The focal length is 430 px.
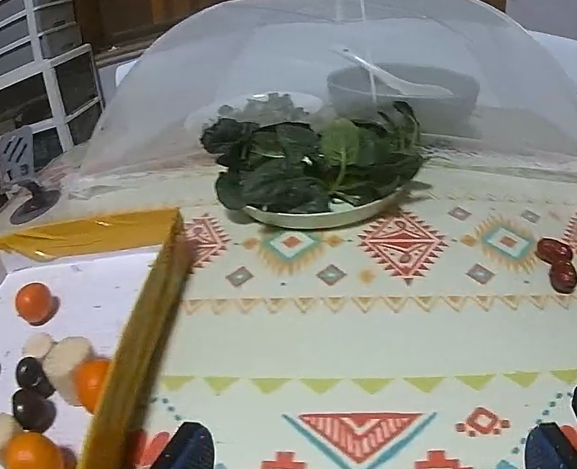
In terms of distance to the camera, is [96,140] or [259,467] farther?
[96,140]

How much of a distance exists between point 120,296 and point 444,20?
47.8cm

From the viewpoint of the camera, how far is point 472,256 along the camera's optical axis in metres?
0.317

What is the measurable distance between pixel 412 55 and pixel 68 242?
44.9 cm

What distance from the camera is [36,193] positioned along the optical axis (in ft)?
1.750

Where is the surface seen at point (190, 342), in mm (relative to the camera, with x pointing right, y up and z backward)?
(-67, -70, -278)

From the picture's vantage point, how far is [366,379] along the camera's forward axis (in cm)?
23.4

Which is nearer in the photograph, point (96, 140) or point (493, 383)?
point (493, 383)

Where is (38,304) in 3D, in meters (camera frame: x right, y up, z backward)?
(-0.206, -0.046, -0.306)

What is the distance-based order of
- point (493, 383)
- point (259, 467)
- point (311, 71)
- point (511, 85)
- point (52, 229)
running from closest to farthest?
point (259, 467)
point (493, 383)
point (52, 229)
point (511, 85)
point (311, 71)

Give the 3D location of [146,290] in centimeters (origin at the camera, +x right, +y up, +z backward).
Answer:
(-9.2, -3.3, -26.6)

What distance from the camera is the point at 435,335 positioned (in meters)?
0.254

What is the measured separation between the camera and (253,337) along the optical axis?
0.275 meters

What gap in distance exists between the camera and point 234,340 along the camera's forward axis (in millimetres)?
274

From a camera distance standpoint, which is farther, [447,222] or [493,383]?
[447,222]

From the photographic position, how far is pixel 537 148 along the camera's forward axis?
0.422 meters

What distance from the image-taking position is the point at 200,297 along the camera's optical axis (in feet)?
1.032

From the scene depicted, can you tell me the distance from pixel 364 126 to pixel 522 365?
25.4 cm

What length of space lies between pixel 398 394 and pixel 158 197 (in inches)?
13.73

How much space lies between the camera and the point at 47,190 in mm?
562

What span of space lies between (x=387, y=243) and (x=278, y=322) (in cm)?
11.8

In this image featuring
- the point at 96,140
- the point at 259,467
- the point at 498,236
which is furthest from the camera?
the point at 96,140

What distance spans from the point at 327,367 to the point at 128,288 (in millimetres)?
179
